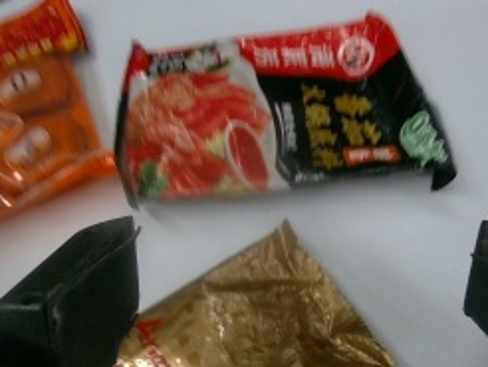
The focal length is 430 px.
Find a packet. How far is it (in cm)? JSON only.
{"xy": [260, 114], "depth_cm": 27.7}
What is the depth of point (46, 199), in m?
0.289
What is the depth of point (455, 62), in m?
0.324
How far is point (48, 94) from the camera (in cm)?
33.6
